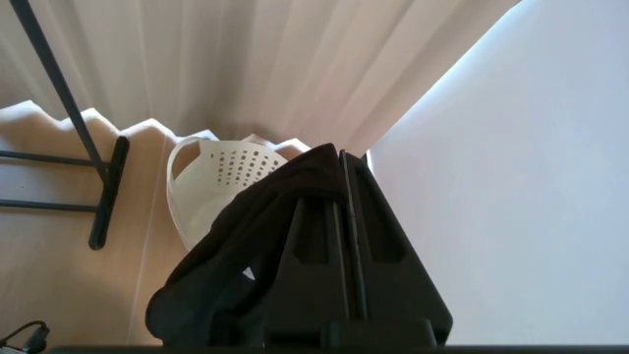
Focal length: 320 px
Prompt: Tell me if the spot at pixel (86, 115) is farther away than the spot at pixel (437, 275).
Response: yes

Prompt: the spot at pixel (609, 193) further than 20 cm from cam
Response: yes

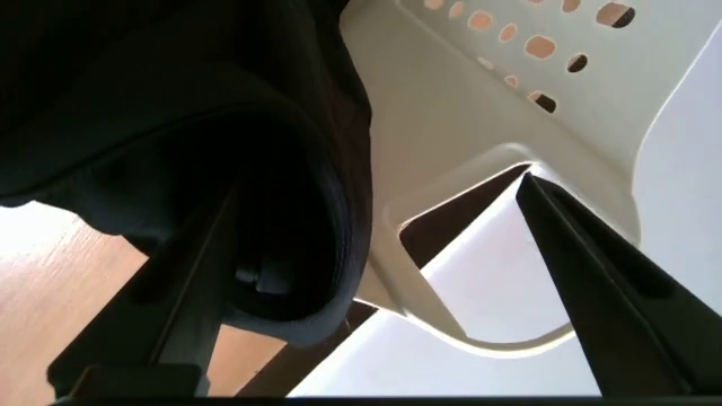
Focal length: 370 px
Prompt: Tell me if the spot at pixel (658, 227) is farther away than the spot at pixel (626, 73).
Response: yes

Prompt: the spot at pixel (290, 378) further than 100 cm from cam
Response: no

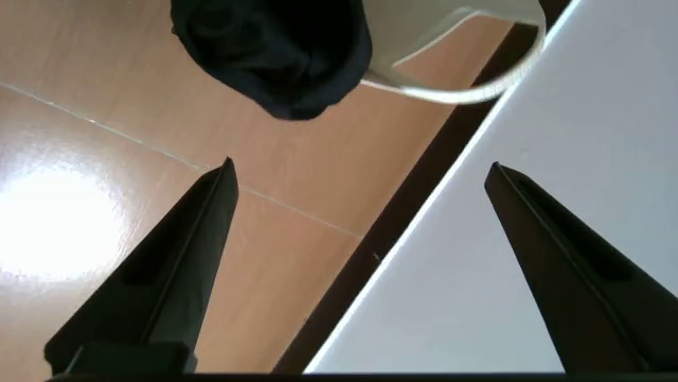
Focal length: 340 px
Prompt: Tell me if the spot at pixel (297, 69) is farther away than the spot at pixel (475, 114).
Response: no

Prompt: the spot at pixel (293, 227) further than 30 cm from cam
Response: yes

